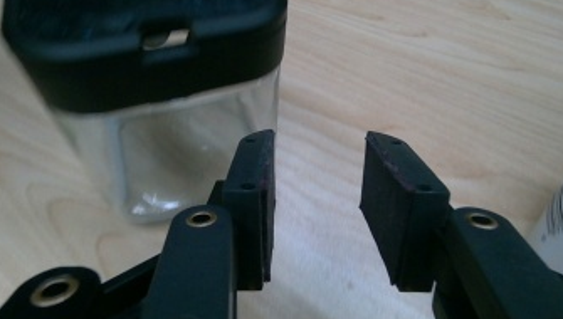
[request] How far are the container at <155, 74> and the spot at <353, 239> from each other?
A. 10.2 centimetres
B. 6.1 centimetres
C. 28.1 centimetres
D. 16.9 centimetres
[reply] A
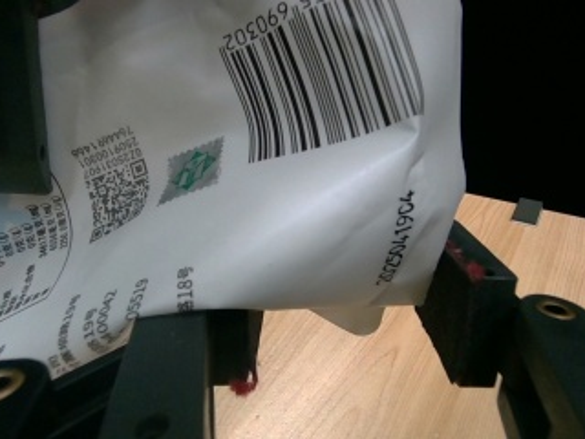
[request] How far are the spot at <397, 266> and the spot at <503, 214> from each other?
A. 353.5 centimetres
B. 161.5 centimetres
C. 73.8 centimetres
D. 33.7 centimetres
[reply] D
